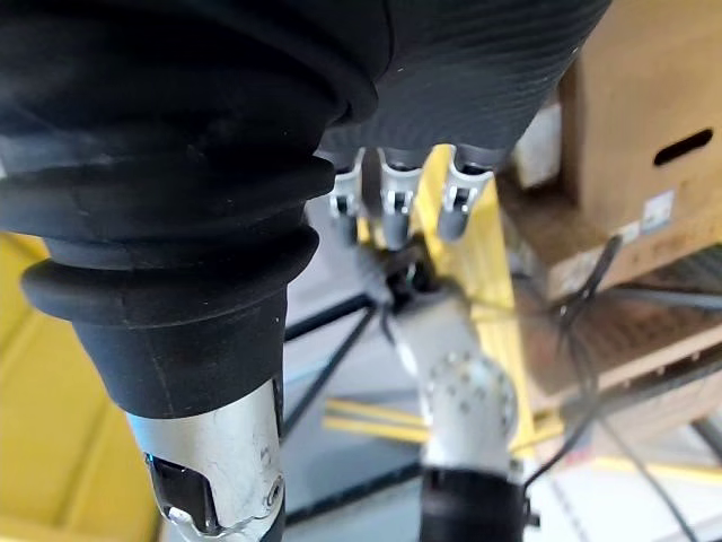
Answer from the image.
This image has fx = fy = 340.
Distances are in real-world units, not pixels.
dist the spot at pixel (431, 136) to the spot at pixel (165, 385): 98 millimetres
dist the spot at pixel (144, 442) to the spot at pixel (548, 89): 136 millimetres
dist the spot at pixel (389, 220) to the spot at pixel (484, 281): 234 millimetres
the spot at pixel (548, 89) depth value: 90 millimetres
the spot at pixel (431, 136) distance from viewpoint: 104 millimetres
